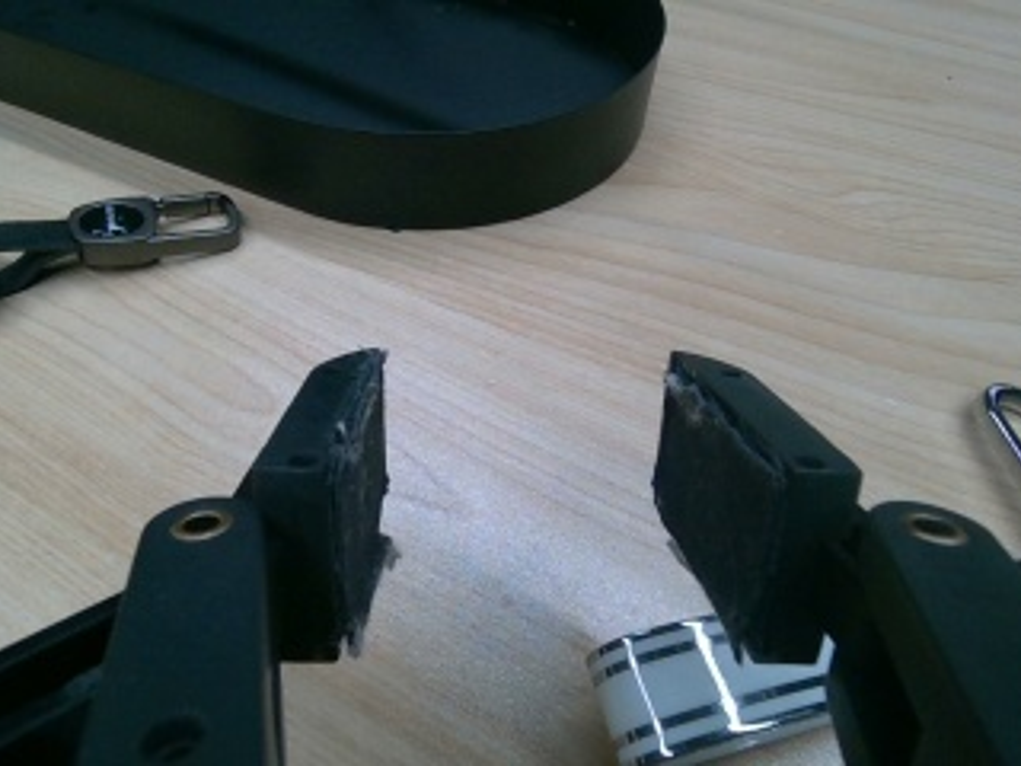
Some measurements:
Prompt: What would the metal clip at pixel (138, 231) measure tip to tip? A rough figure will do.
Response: about 41 mm

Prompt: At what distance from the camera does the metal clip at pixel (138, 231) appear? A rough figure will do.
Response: about 181 mm

